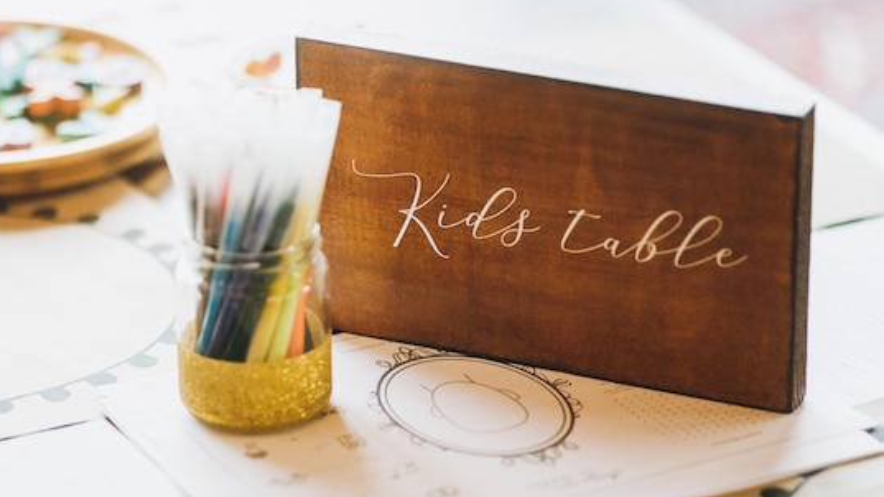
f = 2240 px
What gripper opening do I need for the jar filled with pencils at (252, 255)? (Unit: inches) 2.6 in, roughly.
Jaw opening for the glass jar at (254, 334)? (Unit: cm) I'd put it at 6.9 cm.
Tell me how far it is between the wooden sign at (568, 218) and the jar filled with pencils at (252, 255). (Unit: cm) 16.2 cm
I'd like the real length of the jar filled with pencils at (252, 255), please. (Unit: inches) Estimated 6.0 in.
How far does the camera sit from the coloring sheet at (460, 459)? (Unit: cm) It's about 102.0 cm away.
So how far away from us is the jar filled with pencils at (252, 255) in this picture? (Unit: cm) Roughly 100.2 cm.
